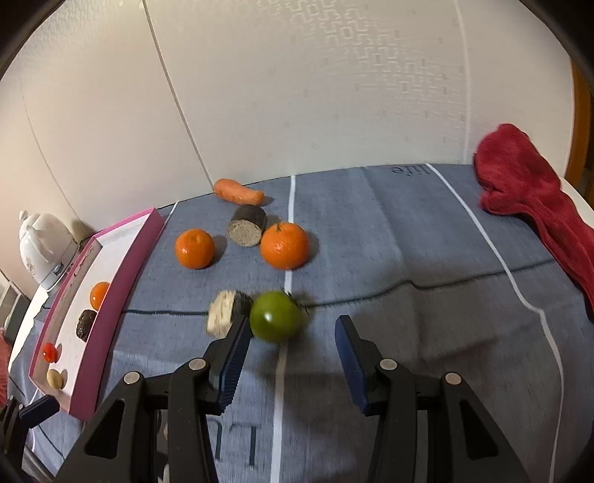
Along the viewing direction, how far away is the green fruit?
A. 0.131 meters
B. 0.069 meters
C. 0.037 meters
D. 0.019 meters
A.
Along the viewing direction, how far away is the pink tray?
A. 0.212 meters
B. 0.839 meters
C. 1.669 meters
D. 0.421 meters
A.
Along the viewing direction, how far away is the carrot?
A. 0.271 meters
B. 0.059 meters
C. 0.098 meters
D. 0.163 meters
A.
Estimate the green fruit's real width, not how big it looks in the image.
A. 0.022 meters
B. 0.035 meters
B.
